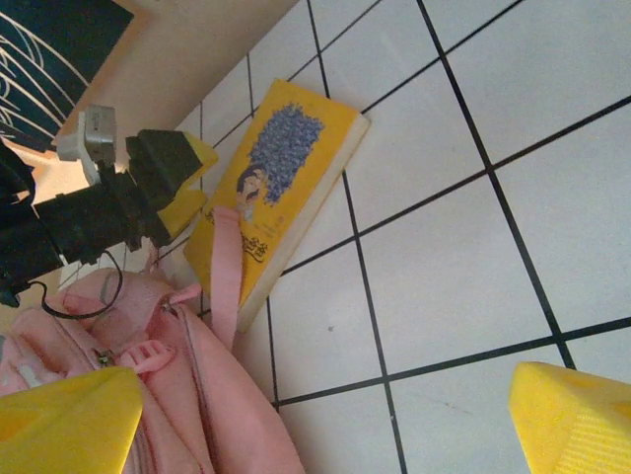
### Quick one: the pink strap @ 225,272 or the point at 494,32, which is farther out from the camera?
pink strap @ 225,272

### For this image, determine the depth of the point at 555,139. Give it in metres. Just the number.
0.208

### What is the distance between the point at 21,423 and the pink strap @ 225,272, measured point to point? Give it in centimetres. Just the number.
26.4

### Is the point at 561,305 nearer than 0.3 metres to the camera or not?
Yes.

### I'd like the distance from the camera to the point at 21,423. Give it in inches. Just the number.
2.8

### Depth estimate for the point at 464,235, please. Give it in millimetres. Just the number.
229

